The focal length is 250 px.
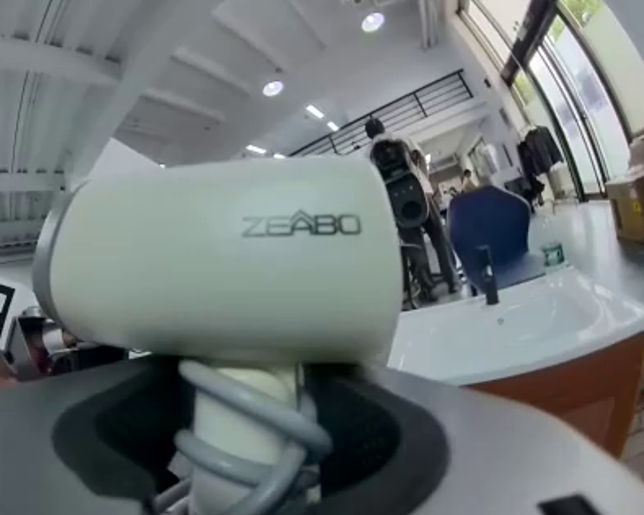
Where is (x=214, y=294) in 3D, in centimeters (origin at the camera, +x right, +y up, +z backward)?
(-2.9, -1.1, -6.2)

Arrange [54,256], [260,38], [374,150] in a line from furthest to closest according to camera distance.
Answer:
1. [260,38]
2. [374,150]
3. [54,256]

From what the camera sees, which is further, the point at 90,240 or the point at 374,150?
the point at 374,150

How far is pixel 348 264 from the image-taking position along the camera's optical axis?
2.61 inches

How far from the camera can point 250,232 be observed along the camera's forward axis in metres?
0.063

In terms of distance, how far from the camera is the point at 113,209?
6.0 centimetres

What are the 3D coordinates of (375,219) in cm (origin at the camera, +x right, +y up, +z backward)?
(1.5, 1.1, -7.1)

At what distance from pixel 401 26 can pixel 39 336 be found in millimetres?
8034

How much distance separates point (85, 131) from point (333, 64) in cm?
663.7

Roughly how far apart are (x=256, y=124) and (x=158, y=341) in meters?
8.148

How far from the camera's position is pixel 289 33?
4.710 metres

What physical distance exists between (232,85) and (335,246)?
7.897 m

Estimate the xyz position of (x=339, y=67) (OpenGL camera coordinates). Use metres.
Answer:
(0.776, 5.183, -5.814)

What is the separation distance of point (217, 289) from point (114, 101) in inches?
90.83

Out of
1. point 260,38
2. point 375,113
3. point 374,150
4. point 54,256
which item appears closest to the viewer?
point 54,256

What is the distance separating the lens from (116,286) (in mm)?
56

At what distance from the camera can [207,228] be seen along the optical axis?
0.061 m

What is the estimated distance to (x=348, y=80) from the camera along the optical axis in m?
5.939

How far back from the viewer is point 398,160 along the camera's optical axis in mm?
2053

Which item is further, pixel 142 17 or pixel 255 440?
pixel 142 17

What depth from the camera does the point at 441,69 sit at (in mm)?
5190

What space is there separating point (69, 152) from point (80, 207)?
324.8 cm
